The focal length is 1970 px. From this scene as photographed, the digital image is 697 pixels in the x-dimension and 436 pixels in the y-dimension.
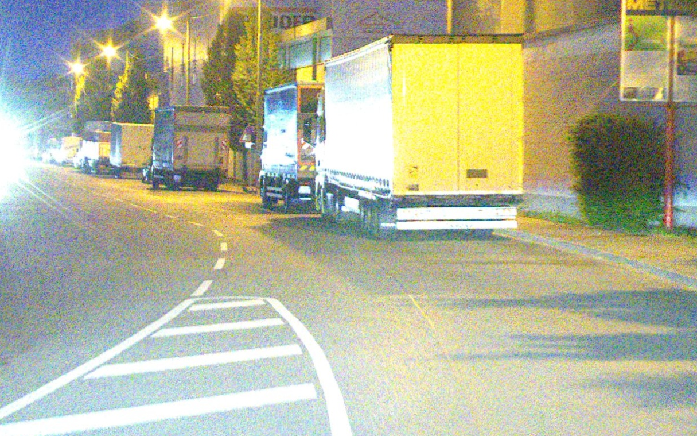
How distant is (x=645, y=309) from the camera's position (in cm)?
2059

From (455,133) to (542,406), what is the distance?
82.9 ft

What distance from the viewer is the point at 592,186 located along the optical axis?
4204 cm

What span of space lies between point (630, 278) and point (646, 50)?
41.4 feet

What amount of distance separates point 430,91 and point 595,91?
895cm

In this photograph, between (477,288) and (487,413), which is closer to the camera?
(487,413)

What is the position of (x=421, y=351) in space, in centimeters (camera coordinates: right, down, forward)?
(60, 109, 1621)

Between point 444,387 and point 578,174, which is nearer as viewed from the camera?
point 444,387

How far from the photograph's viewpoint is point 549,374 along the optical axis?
14599mm

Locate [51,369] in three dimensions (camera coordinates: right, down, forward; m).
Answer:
(-2.23, 1.12, 14.75)

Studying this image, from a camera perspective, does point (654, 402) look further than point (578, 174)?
No

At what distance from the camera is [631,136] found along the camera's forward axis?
40.0 meters

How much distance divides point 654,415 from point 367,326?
20.3ft

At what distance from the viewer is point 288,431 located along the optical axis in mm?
11540

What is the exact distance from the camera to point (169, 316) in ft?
64.2

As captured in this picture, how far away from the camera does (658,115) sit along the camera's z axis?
41.1m

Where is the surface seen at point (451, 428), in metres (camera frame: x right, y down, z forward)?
(0.61, 1.23, 11.54)

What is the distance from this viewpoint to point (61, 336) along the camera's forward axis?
56.6 feet

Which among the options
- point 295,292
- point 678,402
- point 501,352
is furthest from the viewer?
point 295,292

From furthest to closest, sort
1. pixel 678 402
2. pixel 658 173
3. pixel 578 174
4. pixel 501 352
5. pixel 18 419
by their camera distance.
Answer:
1. pixel 578 174
2. pixel 658 173
3. pixel 501 352
4. pixel 678 402
5. pixel 18 419

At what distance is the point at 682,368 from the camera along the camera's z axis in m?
15.1

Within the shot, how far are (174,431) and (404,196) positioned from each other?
95.1 ft

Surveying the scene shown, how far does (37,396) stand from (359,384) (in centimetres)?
232
